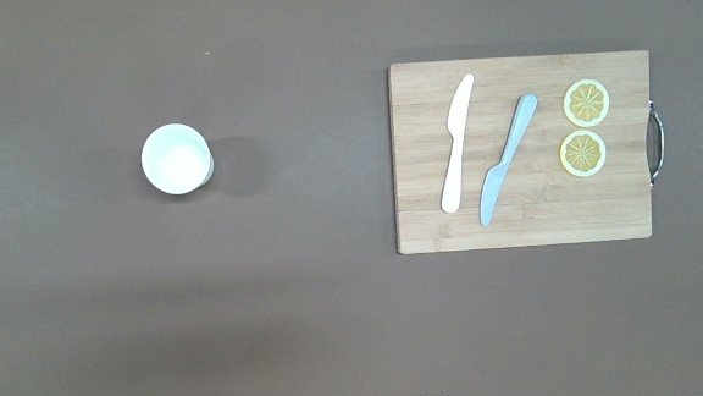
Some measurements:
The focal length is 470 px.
narrower than 29 in, the wooden cutting board at (520, 155)? True or false?
True
What is the depth value of the white knife at (457, 142) in inches?
23.1
